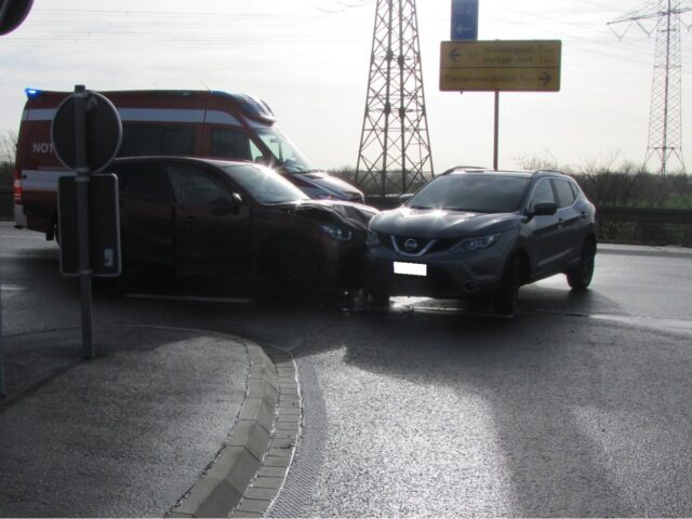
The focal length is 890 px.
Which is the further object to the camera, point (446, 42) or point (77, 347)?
point (446, 42)

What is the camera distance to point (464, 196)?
11.0 meters

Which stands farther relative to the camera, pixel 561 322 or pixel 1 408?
pixel 561 322

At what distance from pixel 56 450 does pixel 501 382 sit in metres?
3.64

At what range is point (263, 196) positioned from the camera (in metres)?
11.3

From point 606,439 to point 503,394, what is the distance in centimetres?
121

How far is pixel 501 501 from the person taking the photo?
15.2 feet

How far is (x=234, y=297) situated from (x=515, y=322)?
3.60m

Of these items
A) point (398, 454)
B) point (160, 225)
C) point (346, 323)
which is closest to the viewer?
point (398, 454)

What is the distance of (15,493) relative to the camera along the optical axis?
4250 millimetres

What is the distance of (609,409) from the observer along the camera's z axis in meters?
6.40

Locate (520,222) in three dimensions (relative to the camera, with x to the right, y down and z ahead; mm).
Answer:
(2002, -428, 10250)

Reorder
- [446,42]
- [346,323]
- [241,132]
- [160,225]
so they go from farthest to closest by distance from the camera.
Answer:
1. [446,42]
2. [241,132]
3. [160,225]
4. [346,323]

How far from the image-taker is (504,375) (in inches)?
291

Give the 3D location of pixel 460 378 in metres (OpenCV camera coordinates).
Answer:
(0.93, 0.97, 7.27)

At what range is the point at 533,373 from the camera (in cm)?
747

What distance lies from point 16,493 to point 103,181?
314cm

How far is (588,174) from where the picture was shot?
25.4 meters

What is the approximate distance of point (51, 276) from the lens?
12.8m

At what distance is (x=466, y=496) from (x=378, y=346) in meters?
3.86

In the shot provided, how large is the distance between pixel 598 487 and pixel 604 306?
254 inches

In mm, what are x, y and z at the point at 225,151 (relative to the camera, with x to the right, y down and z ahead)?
(-2122, -1893, 15734)

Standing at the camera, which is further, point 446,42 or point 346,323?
point 446,42
